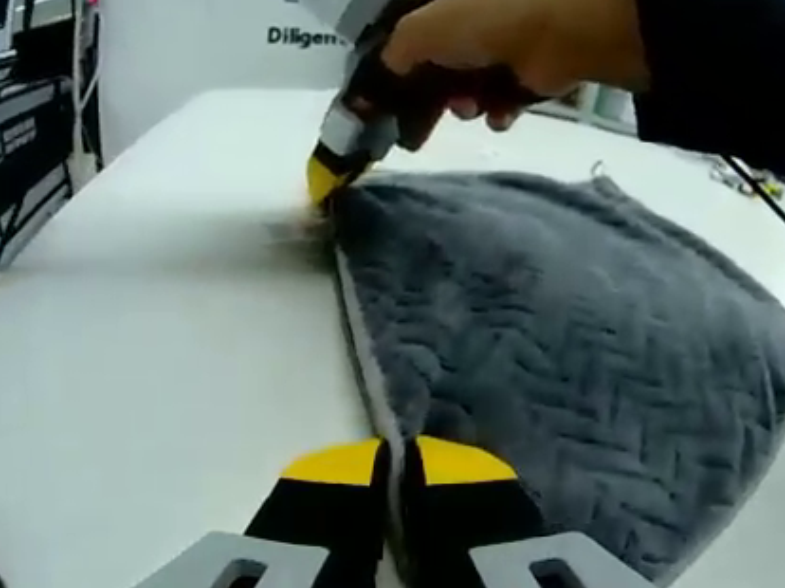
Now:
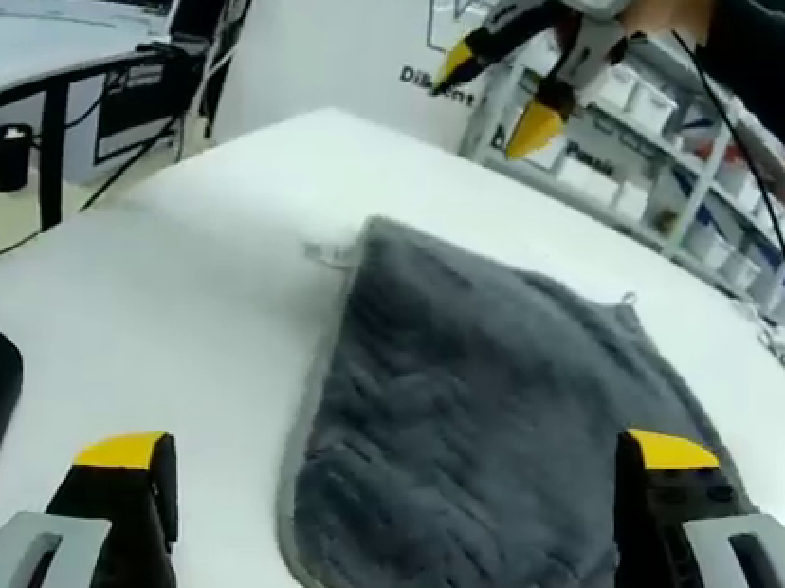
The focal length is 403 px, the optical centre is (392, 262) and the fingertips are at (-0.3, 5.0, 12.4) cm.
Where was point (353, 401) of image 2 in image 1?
[419, 369]
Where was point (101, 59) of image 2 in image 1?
out of view
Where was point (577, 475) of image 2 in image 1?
[679, 367]
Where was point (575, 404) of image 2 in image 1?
[630, 294]
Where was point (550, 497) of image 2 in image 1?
[673, 404]
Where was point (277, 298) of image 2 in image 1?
[265, 293]
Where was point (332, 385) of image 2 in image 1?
[387, 359]
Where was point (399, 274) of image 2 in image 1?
[379, 219]
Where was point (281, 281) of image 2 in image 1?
[258, 274]
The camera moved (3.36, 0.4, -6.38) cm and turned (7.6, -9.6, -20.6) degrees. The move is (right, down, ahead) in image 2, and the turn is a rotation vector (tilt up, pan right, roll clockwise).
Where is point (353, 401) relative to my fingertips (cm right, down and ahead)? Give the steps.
Match in image 1: (419, 369)
Lens distortion: small
Without the rotation = (419, 369) rotated by (-7.6, 9.6, 20.6) degrees = (437, 446)
Parallax in x = 437 - 353 = 84 px
Pixels from centre = 437 - 392 = 45 px
Depth = (focal length * move right - pixels from centre * move ahead) / parallax = (403 * 3.36 - 45 * (-6.38)) / 84 = (1354.08 - (-287.1)) / 84 = 1641.18 / 84 = 19.5 cm
Right of the camera: about -1.9 cm
Down from the camera: about 7.0 cm
Offset = (right, down, depth) - fingertips = (-1.9, 7.0, 19.5) - (-0.3, 5.0, 12.4) = (-1.6, 2.0, 7.1) cm
Is that point where the fingertips would close? no
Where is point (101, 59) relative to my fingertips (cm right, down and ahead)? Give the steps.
Match in image 1: out of view, so can't triangulate
Depth: about 17.4 cm
Right of the camera: about -17.8 cm
Down from the camera: about -12.4 cm
Offset = (right, down, depth) - fingertips = (-17.8, -12.4, 17.4) - (-0.3, 5.0, 12.4) = (-17.5, -17.4, 5.0) cm
Is that point where the fingertips would close? no
